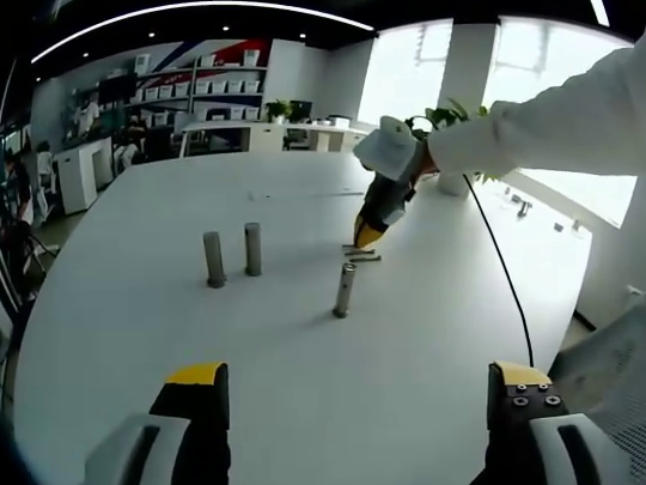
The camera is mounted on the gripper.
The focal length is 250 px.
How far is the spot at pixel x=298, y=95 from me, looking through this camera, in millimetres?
Roughly 5067 millimeters.
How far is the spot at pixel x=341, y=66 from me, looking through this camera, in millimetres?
Roughly 4427 millimeters.
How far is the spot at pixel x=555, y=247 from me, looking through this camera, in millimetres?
Roughly 570 millimeters.
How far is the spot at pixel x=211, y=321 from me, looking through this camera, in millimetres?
Roughly 239 millimeters.
